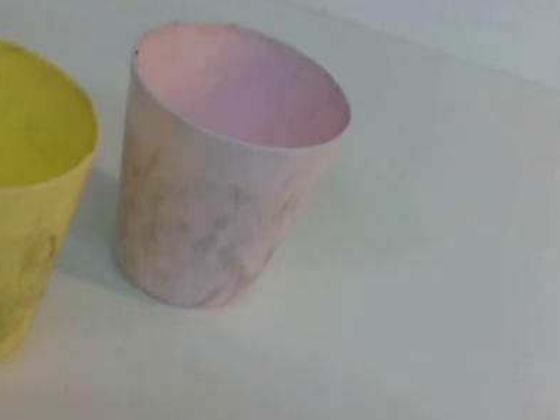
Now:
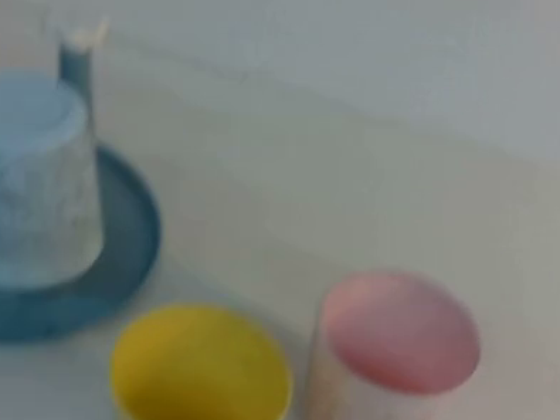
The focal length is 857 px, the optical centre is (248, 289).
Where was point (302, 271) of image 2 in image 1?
[109, 110]
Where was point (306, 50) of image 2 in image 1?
out of view
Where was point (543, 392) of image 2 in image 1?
[404, 235]
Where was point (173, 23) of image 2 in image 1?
out of view
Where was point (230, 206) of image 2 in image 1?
[11, 40]
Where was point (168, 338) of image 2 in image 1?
out of view
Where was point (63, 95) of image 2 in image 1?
out of view
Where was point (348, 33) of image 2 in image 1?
out of view
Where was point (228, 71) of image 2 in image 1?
out of view
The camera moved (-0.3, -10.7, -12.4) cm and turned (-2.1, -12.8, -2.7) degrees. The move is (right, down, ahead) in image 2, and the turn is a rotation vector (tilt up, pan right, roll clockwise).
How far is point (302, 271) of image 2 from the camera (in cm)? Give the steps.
Match in image 1: (109, 110)
Lens distortion: small
Corrected for the turn = (109, 110) rotated by (2.1, 12.8, 2.7) degrees = (311, 77)
Parallax in y = 77 − 271 = -194 px
Pixels from centre = 77 − 289 = -212 px
Depth = (focal length × move down − pixels from centre × move ahead) / parallax = (857 × (-10.7) − (-212) × (-12.4)) / (-194) = (-9169.9 − 2628.8) / (-194) = -11798.7 / (-194) = 60.8 cm
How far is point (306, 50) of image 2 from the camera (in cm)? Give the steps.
Match in image 1: out of view, so can't triangulate
Depth ≈ 74.0 cm
